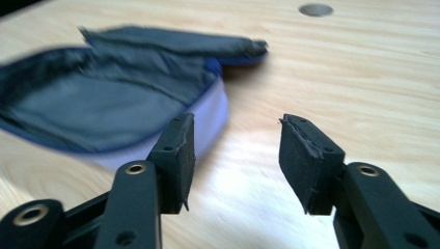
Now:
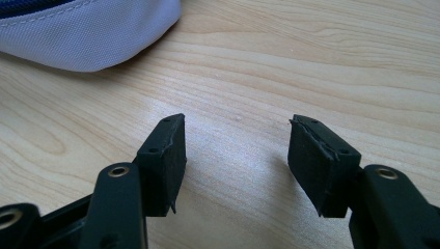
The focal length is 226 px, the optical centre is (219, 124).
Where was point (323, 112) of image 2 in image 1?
hidden
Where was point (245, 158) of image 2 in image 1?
out of view
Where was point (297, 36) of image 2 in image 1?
[332, 131]
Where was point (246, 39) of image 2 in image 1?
hidden
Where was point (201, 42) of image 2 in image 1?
[249, 140]
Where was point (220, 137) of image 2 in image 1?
[276, 238]
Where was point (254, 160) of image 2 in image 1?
out of view
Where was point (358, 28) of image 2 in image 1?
[387, 120]
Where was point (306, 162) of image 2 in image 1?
on the gripper
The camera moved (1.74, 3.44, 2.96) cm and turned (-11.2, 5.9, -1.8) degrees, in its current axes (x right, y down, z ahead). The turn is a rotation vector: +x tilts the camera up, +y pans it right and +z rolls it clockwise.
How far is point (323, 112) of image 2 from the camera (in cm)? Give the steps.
In image 1: hidden, so can't triangulate
Depth ~ 12.6 cm
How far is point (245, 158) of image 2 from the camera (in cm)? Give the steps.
In image 1: out of view, so can't triangulate
Depth ~ 11.2 cm
